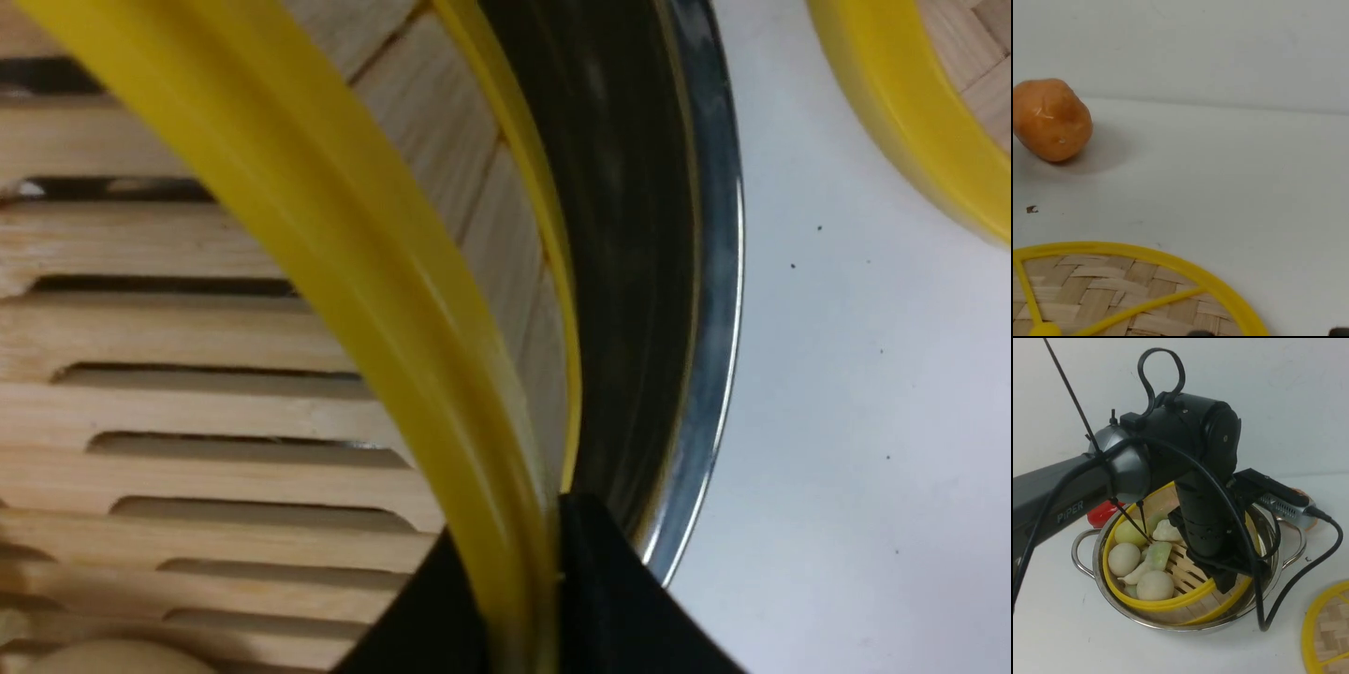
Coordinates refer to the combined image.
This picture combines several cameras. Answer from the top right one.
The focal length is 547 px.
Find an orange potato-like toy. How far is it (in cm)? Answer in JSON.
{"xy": [1049, 120], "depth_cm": 41.6}
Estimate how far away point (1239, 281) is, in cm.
35.2
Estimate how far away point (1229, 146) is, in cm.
49.6
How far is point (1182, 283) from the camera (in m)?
0.32
